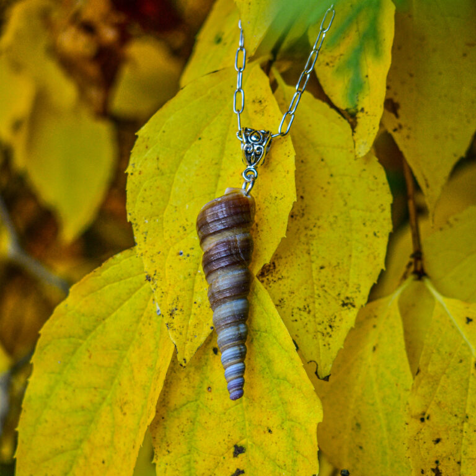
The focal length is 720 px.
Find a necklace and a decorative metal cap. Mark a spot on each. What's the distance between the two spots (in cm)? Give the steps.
Necklace: pixel (237, 225), depth ≈ 14.9 cm
Decorative metal cap: pixel (255, 145), depth ≈ 15.6 cm
Offset across the image ≈ 1.8 cm
Depth offset = 15.6 - 14.9 = 0.7 cm
Distance = sqrt(offset across the image^2 + depth offset^2) = sqrt(1.8^2 + 0.7^2) = 1.9 cm
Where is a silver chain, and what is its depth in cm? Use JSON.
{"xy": [290, 110], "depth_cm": 15.7}
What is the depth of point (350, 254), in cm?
14.8
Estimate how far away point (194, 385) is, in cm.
14.8
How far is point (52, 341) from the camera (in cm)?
16.3
